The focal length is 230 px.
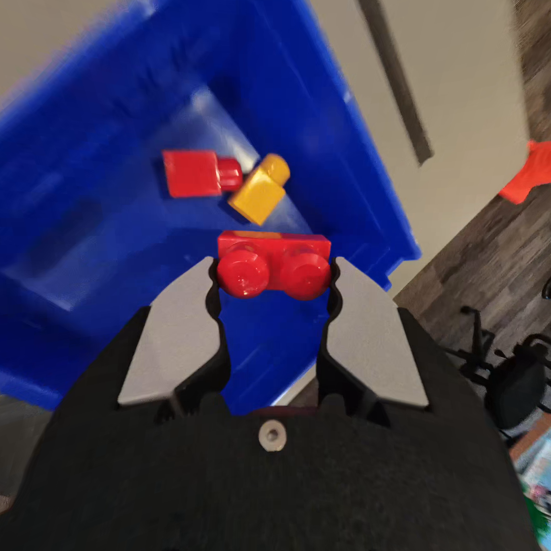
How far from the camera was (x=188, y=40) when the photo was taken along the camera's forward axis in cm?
12.6

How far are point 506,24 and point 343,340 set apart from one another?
0.44 metres

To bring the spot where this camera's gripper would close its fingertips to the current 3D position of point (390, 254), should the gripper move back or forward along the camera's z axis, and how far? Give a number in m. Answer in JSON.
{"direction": "forward", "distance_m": 0.060}

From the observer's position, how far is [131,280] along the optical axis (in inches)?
8.37

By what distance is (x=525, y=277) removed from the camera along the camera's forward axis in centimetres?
182.8

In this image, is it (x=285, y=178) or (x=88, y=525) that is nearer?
(x=88, y=525)

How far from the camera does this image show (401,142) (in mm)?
268

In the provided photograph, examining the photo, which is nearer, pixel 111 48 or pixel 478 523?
pixel 478 523

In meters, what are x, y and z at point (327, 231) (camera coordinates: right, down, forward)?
(0.060, -0.051, 0.268)

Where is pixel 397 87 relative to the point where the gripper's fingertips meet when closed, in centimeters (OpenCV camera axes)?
(13.0, -19.1, 10.2)

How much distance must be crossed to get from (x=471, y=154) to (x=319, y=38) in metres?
0.31

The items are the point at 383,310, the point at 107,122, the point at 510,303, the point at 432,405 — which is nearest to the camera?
the point at 432,405

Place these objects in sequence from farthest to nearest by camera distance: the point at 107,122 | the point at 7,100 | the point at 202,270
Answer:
1. the point at 7,100
2. the point at 107,122
3. the point at 202,270

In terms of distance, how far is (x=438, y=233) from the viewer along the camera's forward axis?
1.098ft

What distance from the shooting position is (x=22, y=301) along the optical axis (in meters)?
0.19

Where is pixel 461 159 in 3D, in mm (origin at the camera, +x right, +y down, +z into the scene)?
(247, -154, 307)

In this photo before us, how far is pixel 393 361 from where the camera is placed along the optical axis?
0.07 m

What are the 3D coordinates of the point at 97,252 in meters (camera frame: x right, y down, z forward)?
(-0.151, -0.020, 0.197)

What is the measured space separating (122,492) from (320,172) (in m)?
0.21

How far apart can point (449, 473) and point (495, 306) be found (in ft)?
8.06

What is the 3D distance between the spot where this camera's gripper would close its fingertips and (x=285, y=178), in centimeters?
9.8

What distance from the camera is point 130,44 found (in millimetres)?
100

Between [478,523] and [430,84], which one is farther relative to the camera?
[430,84]

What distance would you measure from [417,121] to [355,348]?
1.021 ft

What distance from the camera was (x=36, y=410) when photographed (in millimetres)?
220

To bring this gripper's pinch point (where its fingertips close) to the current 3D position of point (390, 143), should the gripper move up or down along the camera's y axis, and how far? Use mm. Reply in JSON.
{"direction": "up", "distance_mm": 141}

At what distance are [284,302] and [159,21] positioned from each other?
211mm
